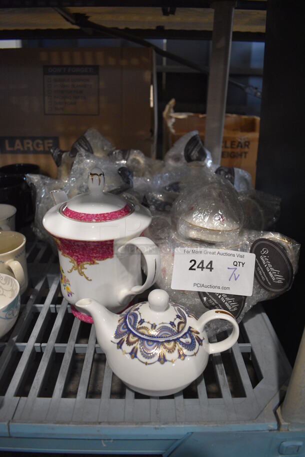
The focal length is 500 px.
distance from camera to the auction tag located at (213, 271) ... 75.1 centimetres.
distance camera to the clear plastic bag located at (239, 244) ... 79.7 centimetres.
depth at the white ceramic teapot with pink design located at (101, 246) ... 70.1 centimetres.
physical length of the auction tag located at (213, 271) ... 12.1 centimetres.
